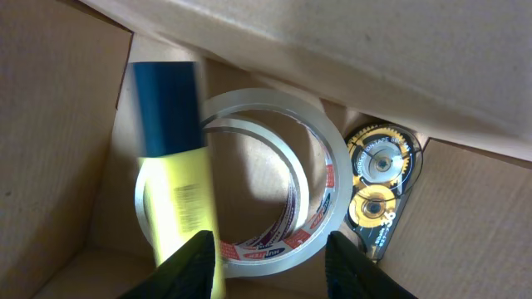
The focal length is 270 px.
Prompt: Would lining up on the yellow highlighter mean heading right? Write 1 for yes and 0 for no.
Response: 0

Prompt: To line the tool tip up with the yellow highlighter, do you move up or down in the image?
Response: up

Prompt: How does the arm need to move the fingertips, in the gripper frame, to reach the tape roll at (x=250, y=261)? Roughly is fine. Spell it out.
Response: eight millimetres left / thirty-seven millimetres down / twenty-six millimetres forward

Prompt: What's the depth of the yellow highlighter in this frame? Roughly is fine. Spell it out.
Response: one hundred five millimetres

